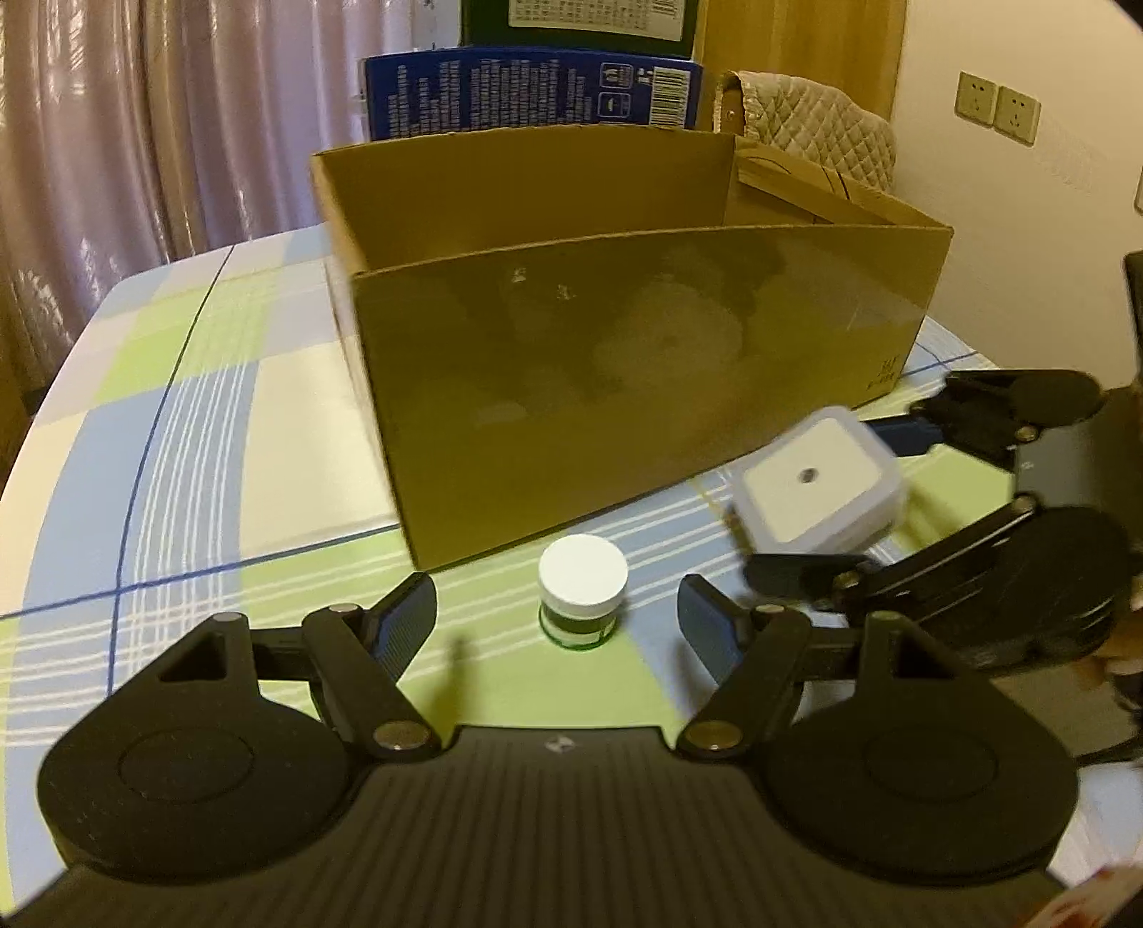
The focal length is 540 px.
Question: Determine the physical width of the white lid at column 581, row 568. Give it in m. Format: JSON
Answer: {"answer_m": 0.030}

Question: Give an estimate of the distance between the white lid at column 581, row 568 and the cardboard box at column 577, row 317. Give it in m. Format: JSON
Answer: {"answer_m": 0.083}

